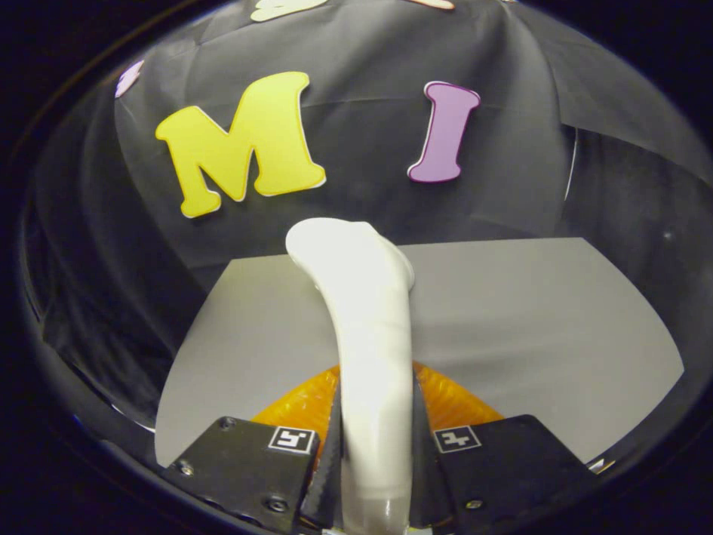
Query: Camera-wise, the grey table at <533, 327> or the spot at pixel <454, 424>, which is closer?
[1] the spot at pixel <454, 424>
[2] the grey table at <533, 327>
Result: [1]
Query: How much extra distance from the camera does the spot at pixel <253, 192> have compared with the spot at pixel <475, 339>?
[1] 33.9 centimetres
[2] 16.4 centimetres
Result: [1]
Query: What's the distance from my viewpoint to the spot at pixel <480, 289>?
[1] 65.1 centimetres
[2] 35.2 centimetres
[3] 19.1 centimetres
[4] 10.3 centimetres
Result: [3]
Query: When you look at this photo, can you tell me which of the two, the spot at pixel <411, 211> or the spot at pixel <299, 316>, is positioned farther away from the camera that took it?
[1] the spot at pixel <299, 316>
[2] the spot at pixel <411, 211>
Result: [2]
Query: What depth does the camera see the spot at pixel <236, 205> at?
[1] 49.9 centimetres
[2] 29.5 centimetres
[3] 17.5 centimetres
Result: [1]
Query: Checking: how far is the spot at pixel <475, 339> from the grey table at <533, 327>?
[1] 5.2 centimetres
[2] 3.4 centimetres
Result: [1]
